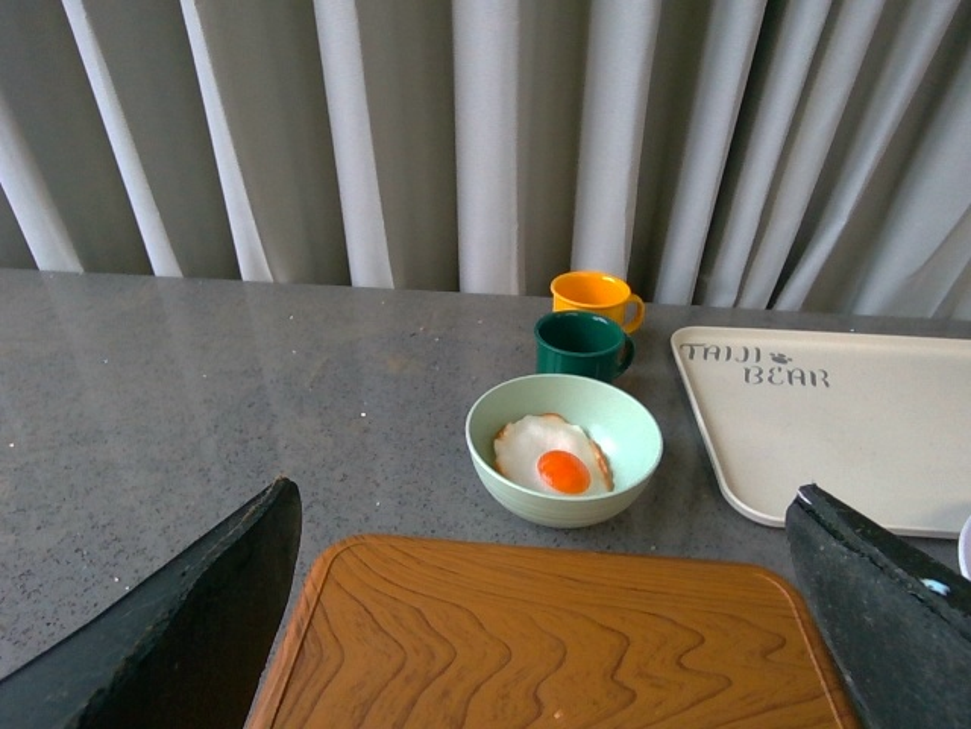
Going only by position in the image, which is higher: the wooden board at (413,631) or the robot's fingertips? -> The robot's fingertips.
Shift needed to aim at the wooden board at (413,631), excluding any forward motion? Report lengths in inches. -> 1.8 in to the left; 8.4 in down.
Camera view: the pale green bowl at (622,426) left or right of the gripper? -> Right.
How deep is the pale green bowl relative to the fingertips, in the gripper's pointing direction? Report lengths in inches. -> 11.1 in.
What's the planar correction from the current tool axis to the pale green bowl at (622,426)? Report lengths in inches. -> 3.6 in to the right; 7.2 in down.
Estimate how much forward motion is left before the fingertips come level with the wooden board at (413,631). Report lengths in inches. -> 5.3 in.
